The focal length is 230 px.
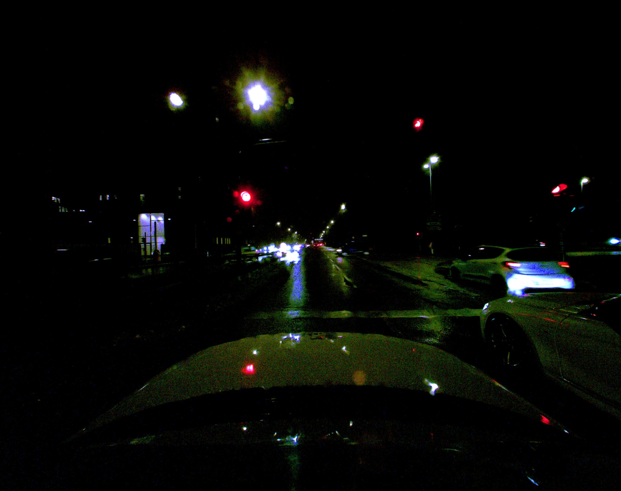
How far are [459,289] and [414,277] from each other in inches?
108

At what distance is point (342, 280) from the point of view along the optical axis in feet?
32.7

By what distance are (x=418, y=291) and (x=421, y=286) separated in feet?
2.53

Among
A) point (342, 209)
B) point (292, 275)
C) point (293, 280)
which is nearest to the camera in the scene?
point (293, 280)

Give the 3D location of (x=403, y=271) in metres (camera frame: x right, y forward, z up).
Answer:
(4.75, 12.45, -1.45)

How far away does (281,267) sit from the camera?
13641 mm

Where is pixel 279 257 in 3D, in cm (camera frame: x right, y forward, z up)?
(-229, 1525, -88)

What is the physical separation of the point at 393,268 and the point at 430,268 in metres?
1.99

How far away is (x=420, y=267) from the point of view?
566 inches

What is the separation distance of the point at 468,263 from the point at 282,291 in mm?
6664

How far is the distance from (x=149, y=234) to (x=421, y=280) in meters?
30.8

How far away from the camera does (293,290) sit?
786 centimetres

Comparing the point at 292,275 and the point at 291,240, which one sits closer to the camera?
the point at 292,275

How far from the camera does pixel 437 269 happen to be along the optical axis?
13.4 meters

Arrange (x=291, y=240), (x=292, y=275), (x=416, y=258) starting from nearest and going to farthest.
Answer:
(x=292, y=275), (x=416, y=258), (x=291, y=240)

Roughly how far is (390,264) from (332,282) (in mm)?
8492

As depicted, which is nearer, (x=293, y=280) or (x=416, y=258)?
(x=293, y=280)

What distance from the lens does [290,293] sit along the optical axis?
7622 mm

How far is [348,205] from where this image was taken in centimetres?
5858

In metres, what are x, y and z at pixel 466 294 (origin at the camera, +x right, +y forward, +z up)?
(4.47, 6.86, -1.46)

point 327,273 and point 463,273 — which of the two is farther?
point 327,273

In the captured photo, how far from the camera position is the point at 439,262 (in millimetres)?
17425

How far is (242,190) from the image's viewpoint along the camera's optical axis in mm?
8833
